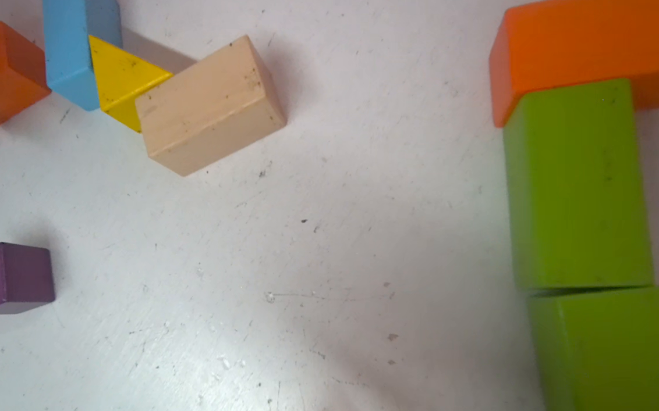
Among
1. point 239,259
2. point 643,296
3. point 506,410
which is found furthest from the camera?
point 239,259

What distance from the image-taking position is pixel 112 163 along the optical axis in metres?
0.21

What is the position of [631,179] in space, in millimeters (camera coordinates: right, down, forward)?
(92, -6, 137)

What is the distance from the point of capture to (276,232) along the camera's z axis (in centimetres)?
18.5

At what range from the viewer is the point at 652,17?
14.8 centimetres

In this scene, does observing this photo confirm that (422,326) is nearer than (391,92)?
Yes

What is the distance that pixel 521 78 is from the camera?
5.90 inches

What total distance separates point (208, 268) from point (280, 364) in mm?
56

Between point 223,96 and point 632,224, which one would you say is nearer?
point 632,224

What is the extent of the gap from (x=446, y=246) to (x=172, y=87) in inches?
5.41

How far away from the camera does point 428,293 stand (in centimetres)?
16.8

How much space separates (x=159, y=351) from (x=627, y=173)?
0.652ft

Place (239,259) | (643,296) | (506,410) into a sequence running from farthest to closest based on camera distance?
(239,259) > (506,410) > (643,296)

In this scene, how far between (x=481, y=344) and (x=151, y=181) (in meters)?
0.17

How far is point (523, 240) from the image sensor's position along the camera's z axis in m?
0.15

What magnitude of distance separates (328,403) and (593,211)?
0.12 m

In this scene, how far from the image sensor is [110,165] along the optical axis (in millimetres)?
211

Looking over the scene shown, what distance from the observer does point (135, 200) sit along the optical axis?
0.20 metres

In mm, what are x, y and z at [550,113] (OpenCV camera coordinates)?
(72, -27, 146)

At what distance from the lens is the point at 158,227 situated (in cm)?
19.7

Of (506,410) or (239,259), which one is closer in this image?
(506,410)

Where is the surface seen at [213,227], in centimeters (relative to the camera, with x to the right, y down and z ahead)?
(-5.9, 1.1, 19.2)

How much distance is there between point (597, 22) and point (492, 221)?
69mm
